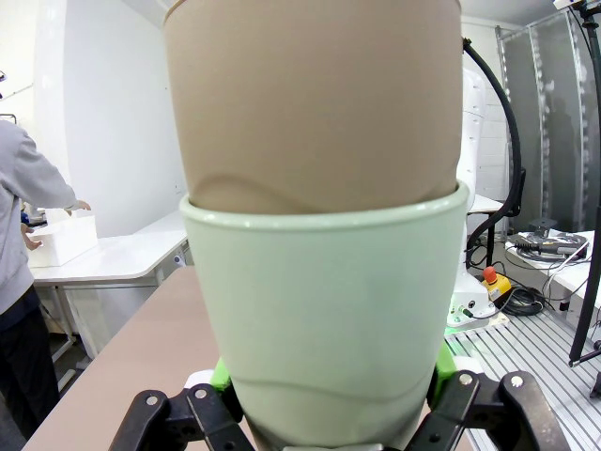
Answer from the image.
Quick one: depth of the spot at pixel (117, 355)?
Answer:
Somewhere near 55.6 centimeters.
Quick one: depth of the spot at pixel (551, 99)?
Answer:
Somewhere near 256.1 centimeters.
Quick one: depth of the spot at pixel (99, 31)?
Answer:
Somewhere near 179.1 centimeters.
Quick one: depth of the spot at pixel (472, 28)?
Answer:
Somewhere near 312.4 centimeters.
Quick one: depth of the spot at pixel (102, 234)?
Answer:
Somewhere near 197.2 centimeters.
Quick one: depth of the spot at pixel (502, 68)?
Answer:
Somewhere near 324.7 centimeters.
